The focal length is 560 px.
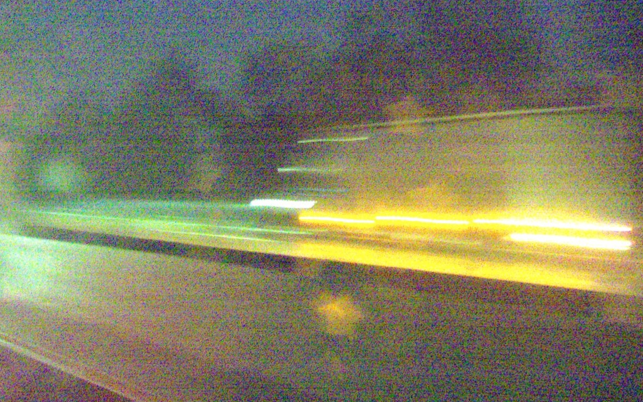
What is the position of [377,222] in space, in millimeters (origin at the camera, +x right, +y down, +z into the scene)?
(1590, 597, 16830)

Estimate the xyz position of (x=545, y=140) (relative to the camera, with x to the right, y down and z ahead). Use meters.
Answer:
(5.32, -1.45, 14.32)

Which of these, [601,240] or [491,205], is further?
[491,205]

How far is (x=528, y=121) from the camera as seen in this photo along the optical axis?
1448 cm

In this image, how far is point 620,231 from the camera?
13468mm

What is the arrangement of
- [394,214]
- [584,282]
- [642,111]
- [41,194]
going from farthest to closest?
[41,194] → [394,214] → [584,282] → [642,111]

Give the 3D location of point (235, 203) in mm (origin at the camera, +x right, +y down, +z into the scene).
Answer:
(-6343, 199, 40601)

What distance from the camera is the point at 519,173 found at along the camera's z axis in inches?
576

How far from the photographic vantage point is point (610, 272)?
536 inches

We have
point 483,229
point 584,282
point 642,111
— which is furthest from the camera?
point 483,229

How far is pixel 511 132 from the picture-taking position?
14688mm

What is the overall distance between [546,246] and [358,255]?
16.7ft

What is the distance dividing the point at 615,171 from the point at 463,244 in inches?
150

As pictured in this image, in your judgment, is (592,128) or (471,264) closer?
(592,128)

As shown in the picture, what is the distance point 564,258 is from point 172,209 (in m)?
32.2

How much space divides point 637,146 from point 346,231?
25.5ft

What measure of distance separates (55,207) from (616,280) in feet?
141

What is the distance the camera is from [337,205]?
17.7 metres

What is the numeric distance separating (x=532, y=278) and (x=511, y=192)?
206 centimetres

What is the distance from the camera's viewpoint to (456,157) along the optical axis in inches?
608

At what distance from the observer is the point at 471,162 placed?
15.2m

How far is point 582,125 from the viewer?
13894 millimetres

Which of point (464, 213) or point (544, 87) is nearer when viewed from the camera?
point (544, 87)
